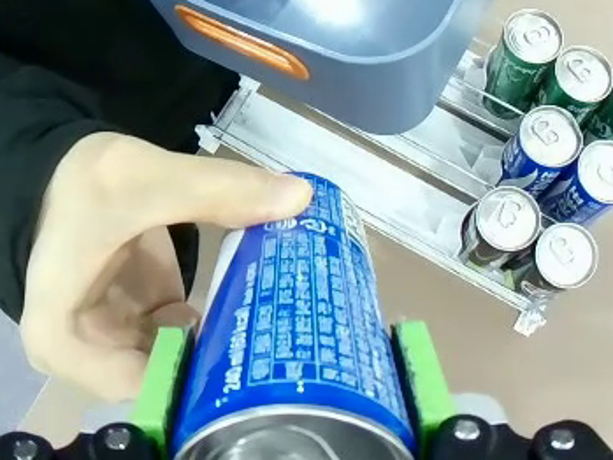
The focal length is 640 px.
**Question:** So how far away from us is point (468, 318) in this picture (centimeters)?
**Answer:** 58.7 cm.

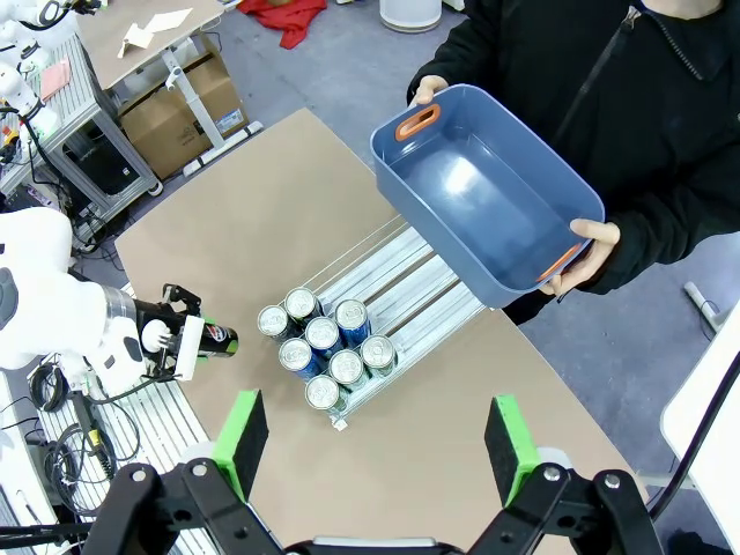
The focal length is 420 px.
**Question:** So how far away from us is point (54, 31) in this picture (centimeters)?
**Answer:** 169.5 cm.

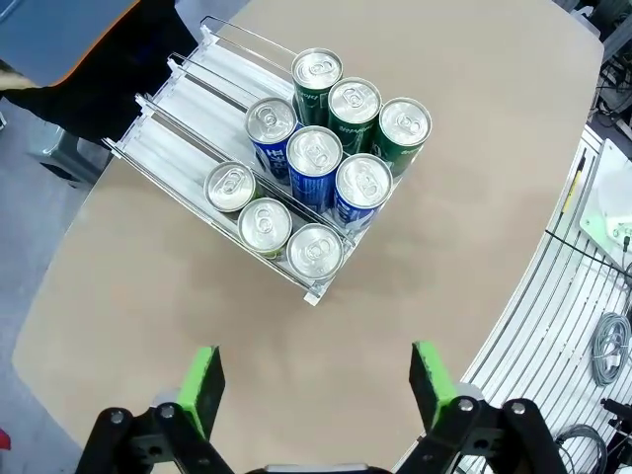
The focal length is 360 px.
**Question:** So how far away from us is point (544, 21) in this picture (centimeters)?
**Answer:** 49.5 cm.

